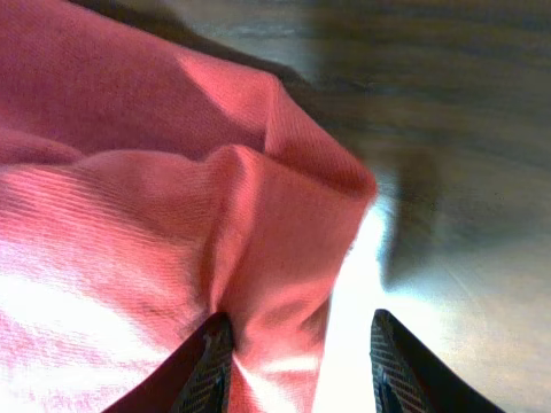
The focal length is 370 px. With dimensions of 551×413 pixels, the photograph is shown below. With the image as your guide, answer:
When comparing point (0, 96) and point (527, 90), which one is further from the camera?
point (0, 96)

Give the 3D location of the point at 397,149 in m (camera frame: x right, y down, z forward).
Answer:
(0.028, -0.013, 0.084)

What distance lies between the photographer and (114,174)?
0.091 m

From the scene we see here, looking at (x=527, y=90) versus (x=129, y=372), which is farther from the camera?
(x=129, y=372)

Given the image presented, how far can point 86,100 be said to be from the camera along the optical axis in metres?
0.096

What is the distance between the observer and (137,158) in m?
0.092

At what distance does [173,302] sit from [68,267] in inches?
1.04

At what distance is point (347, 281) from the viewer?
0.346 ft

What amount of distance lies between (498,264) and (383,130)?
4.6cm

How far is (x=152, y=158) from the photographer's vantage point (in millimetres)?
93

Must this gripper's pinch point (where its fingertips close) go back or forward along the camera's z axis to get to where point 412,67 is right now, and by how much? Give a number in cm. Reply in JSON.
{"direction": "back", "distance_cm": 1.9}

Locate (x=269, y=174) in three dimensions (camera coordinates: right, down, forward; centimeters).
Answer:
(-0.1, -0.7, 8.9)

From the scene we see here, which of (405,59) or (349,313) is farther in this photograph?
(349,313)

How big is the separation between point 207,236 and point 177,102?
0.111 ft

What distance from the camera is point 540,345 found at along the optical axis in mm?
100

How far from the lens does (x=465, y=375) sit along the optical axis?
0.112 metres

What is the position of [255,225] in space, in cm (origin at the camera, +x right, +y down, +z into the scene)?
(-0.5, 0.5, 9.2)

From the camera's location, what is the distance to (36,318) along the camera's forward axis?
0.104 metres

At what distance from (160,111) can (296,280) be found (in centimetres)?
5.4

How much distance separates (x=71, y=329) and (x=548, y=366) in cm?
13.5

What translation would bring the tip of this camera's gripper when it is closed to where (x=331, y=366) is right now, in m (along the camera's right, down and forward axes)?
(0.013, 0.019, 0.028)

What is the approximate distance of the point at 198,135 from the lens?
0.095 m

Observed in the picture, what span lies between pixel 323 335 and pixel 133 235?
0.058 meters

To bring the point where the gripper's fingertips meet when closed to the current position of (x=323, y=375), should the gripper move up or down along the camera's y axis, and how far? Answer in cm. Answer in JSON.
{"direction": "down", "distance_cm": 2.3}

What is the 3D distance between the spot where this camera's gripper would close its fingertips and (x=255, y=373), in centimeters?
1.8
